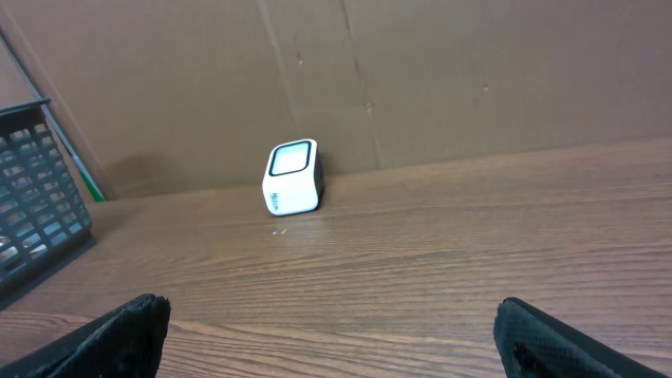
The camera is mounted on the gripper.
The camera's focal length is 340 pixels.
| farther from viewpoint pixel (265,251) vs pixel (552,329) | Pixel (265,251). |
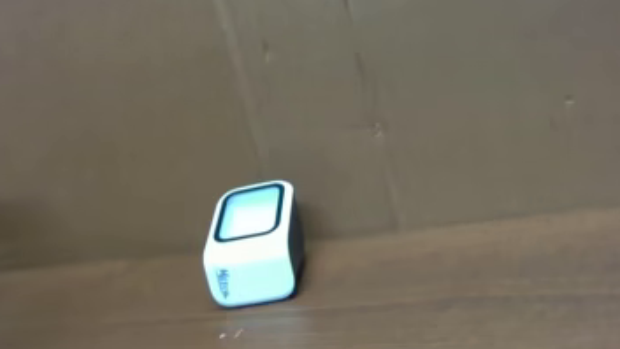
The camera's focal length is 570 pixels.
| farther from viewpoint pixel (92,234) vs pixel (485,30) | Pixel (92,234). |
